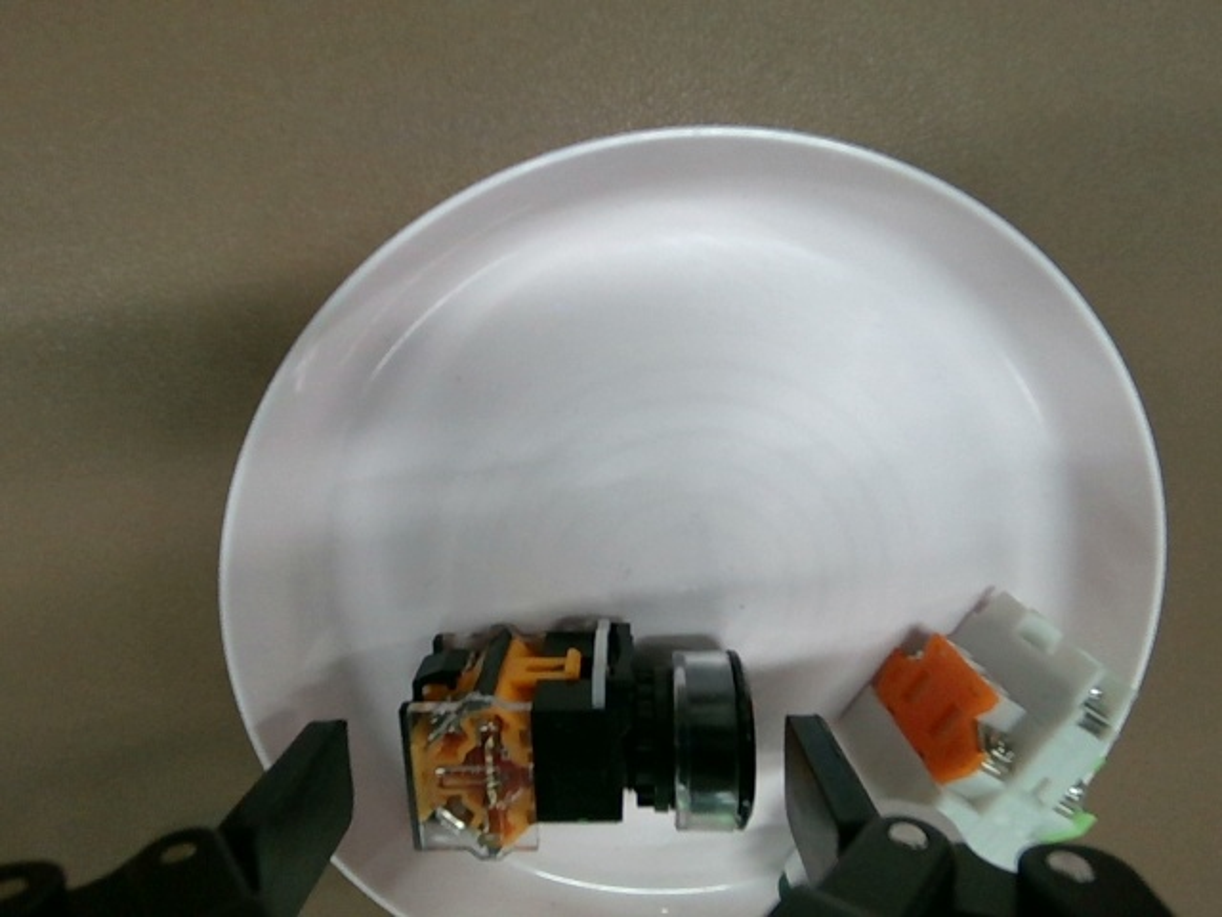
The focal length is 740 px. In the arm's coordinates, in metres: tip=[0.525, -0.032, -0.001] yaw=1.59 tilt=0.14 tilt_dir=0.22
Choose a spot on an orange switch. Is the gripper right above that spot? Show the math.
Orange switch: at (571, 734)
Going straight down, the gripper lands at: (566, 730)
Gap right in the image ≈ 0.002 m
Gap up in the image ≈ 0.016 m
Image right, in the arm's axes = (cos(yaw), sin(yaw)) = (cos(1.59), sin(1.59)) = (-0.019, 1.000)
Image up, in the arm's axes = (-sin(yaw), cos(yaw)) = (-1.000, -0.019)
Move = gap right × image right + gap up × image up = 0.002 × (-0.019, 1.000) + 0.016 × (-1.000, -0.019) = (-0.016, 0.002) m
Goal = tip + move = (0.525, -0.032) + (-0.016, 0.002) = (0.509, -0.030) m
Length of the move = √((-0.016)² + 0.002²) = 0.016 m
Lined up (within 0.02 m)? 0.016 < 0.02, so yes
